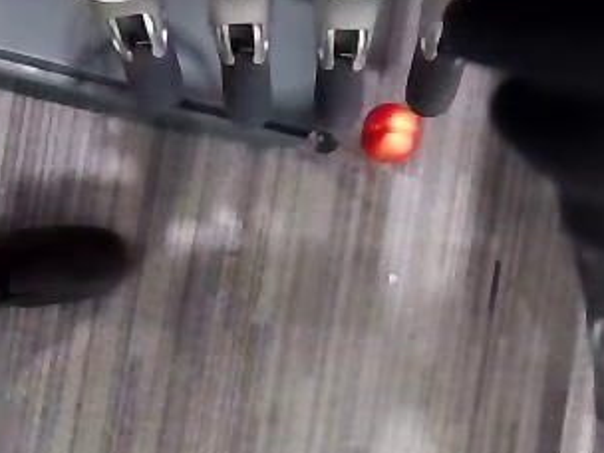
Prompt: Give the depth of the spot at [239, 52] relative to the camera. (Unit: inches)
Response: 6.2 inches

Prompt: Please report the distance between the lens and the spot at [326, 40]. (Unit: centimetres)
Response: 15.2 centimetres

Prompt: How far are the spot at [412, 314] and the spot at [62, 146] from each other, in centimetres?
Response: 39.8 centimetres

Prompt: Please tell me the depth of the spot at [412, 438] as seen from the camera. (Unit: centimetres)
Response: 67.5 centimetres

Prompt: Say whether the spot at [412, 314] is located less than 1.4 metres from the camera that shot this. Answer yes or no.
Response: yes

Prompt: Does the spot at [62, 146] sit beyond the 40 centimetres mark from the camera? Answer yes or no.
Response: yes

